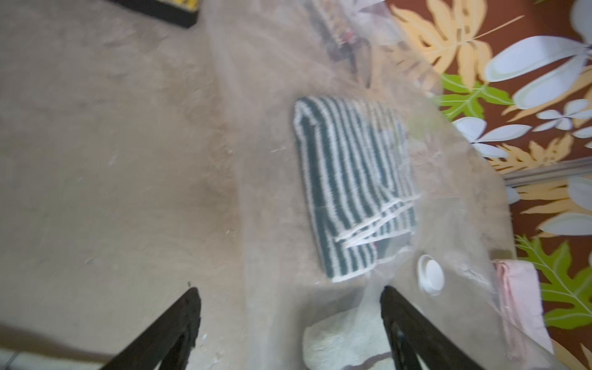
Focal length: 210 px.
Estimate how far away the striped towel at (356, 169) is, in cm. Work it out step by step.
Real size ≈ 19.7 cm
Endpoints: (341, 98), (376, 263)
Apparent size = √((376 - 341)² + (263 - 98)²) = 169 px
Depth = focal length × real size / apparent size = 210 × 19.7 / 169 = 24.5 cm
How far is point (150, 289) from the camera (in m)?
0.151
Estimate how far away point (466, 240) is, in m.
0.427
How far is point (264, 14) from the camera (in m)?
0.266
